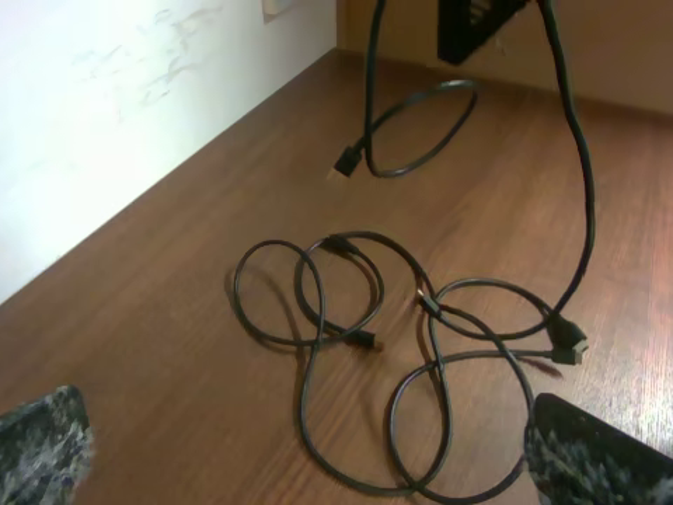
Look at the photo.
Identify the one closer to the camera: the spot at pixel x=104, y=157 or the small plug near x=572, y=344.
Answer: small plug near x=572, y=344
